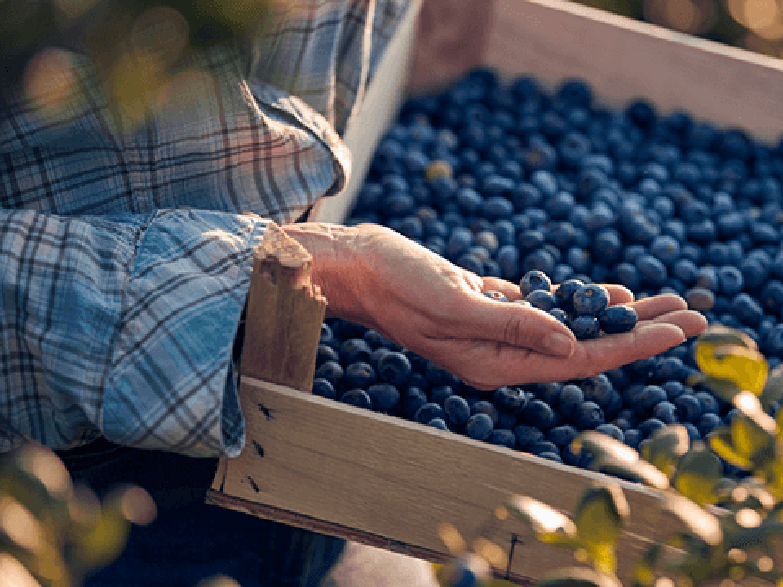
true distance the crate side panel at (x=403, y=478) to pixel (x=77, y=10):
0.334 m.
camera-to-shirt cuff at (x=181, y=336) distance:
0.532 m.
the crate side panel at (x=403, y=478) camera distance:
0.560 m.
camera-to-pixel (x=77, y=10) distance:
0.266 m.
